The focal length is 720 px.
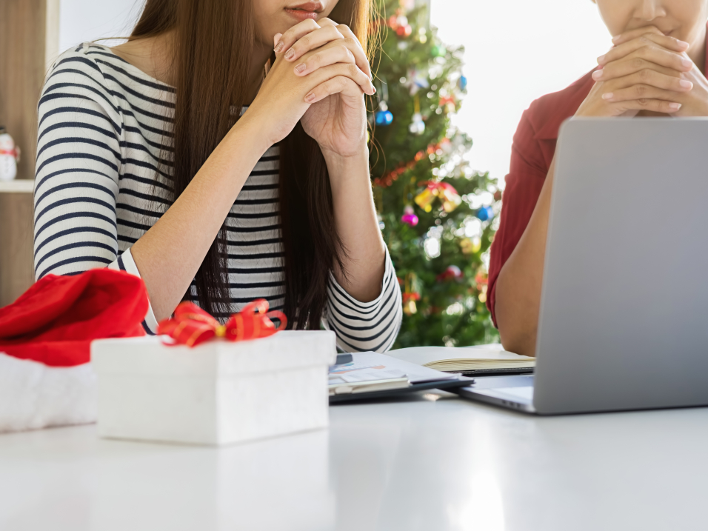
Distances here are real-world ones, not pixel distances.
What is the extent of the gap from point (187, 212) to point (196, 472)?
568 millimetres

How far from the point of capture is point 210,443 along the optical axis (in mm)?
473

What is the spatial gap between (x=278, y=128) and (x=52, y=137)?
1.04 ft

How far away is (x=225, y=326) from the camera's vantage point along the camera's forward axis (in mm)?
487

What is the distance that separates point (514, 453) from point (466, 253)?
2.45m

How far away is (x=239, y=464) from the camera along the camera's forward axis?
1.44 feet

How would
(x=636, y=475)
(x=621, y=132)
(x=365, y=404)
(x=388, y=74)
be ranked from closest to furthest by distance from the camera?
(x=636, y=475), (x=621, y=132), (x=365, y=404), (x=388, y=74)

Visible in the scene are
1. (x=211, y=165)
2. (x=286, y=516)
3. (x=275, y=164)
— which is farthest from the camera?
(x=275, y=164)

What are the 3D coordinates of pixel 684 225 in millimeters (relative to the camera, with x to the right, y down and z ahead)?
(251, -30, 538)

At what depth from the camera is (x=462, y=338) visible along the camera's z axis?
2886mm

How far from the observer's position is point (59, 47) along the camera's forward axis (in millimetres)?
2139

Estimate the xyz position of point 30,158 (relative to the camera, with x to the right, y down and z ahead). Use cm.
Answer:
(-92, -31, 208)

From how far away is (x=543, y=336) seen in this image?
1.76 feet

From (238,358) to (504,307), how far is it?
2.78ft

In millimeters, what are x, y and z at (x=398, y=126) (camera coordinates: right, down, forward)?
(174, -537, 2773)

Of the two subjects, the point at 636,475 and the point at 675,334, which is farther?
the point at 675,334

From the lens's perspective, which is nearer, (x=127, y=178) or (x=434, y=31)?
(x=127, y=178)

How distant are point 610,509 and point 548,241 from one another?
22 cm

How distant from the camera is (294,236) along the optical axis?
4.22ft

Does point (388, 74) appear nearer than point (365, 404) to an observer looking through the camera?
No

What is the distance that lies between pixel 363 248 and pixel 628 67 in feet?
1.64

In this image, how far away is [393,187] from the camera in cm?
276

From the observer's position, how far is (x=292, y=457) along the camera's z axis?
46 cm
